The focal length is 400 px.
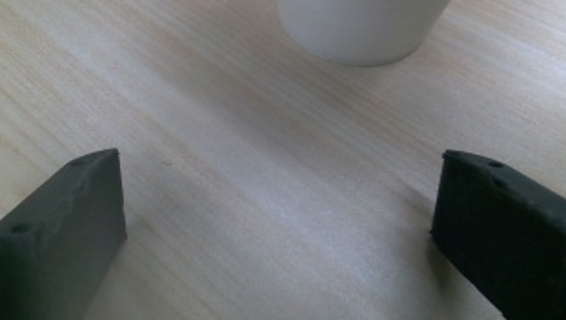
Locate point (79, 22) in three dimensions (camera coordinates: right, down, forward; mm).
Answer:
(-74, -50, 135)

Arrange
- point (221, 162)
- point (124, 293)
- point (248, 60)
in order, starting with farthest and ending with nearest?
1. point (248, 60)
2. point (221, 162)
3. point (124, 293)

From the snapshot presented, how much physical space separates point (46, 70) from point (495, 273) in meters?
0.14

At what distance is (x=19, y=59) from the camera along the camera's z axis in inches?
4.88

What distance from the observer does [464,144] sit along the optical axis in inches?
5.16

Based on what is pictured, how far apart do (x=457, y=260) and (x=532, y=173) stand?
0.174ft

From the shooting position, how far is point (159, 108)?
122 millimetres

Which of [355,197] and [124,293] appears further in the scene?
[355,197]

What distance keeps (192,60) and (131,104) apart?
0.086ft

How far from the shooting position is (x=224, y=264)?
0.331 ft

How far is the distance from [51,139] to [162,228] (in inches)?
1.73

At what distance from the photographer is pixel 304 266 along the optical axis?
10.4 centimetres

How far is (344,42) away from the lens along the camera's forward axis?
0.13 m

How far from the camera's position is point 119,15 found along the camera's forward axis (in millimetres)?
139

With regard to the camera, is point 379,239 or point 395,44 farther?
point 395,44

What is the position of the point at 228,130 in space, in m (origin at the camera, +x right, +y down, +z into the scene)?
(-0.017, -0.009, 0.121)

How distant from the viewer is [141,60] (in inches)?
5.11

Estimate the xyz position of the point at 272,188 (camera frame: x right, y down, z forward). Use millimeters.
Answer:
(-3, 8, 113)

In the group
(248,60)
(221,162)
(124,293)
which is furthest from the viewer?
(248,60)

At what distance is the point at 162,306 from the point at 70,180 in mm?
41

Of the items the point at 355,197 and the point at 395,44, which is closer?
the point at 355,197

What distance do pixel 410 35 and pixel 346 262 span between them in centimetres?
7.8

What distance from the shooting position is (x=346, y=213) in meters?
0.11
